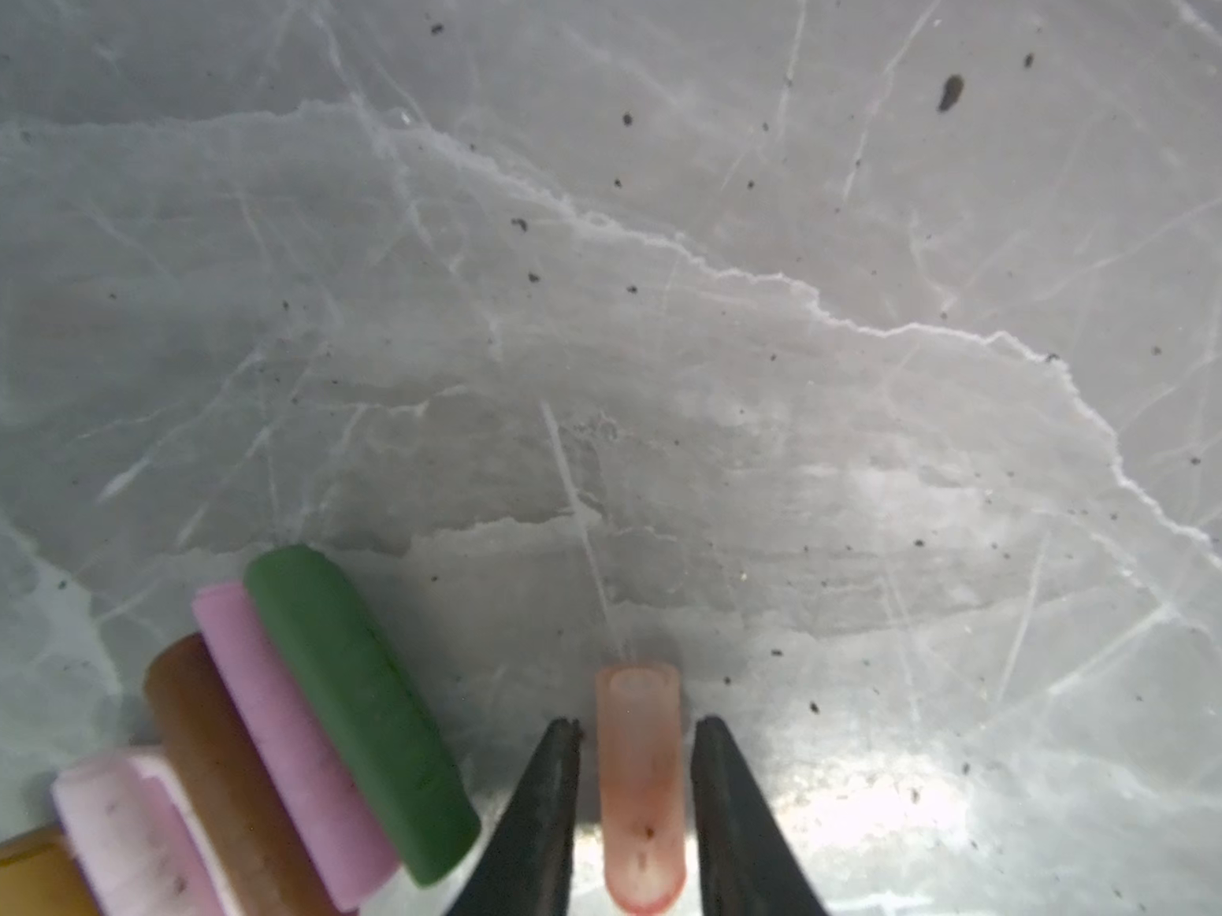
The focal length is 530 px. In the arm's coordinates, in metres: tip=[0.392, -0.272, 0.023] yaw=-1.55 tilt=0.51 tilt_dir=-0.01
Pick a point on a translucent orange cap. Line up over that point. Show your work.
Translucent orange cap: pixel (641, 788)
Spot straight below the gripper: (635, 754)
Error right in the picture: about 0.001 m
Error up in the picture: about -0.005 m
Picture right, in the arm's axes = (cos(yaw), sin(yaw)) = (cos(-1.55), sin(-1.55)) = (0.021, -1.000)
Picture up, in the arm's axes = (-sin(yaw), cos(yaw)) = (1.000, 0.021)
Move = error right * picture right + error up * picture up = 0.001 * (0.021, -1.000) + (-0.005) * (1.000, 0.021) = (-0.005, -0.001) m
Goal = tip + move = (0.392, -0.272) + (-0.005, -0.001) = (0.387, -0.273) m
Distance to move = sqrt((-0.005)^2 + (-0.001)^2) = 0.005 m
Already lined up (within 0.02 m)? 0.005 < 0.02, so yes
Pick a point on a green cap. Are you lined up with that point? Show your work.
Green cap: pixel (360, 708)
Spot straight below the gripper: (635, 754)
Error right in the picture: about -0.046 m
Error up in the picture: about 0.011 m
Picture right, in the arm's axes = (cos(yaw), sin(yaw)) = (cos(-1.55), sin(-1.55)) = (0.021, -1.000)
Picture up, in the arm's axes = (-sin(yaw), cos(yaw)) = (1.000, 0.021)
Move = error right * picture right + error up * picture up = -0.046 * (0.021, -1.000) + 0.011 * (1.000, 0.021) = (0.010, 0.046) m
Goal = tip + move = (0.392, -0.272) + (0.010, 0.046) = (0.402, -0.226) m
Distance to move = sqrt(0.010^2 + 0.046^2) = 0.047 m
Lined up (within 0.02 m)? 0.047 >= 0.02, so no
